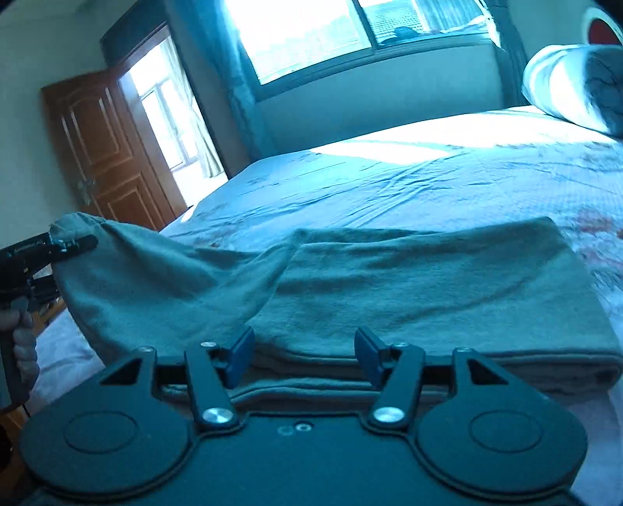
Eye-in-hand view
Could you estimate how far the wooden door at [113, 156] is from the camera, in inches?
72.9
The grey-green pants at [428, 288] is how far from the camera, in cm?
22.5
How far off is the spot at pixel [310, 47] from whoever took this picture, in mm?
1548
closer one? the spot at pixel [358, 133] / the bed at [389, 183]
bed at [389, 183]
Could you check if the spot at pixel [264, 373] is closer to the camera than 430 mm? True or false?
True
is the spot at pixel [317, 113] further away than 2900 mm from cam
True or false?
False
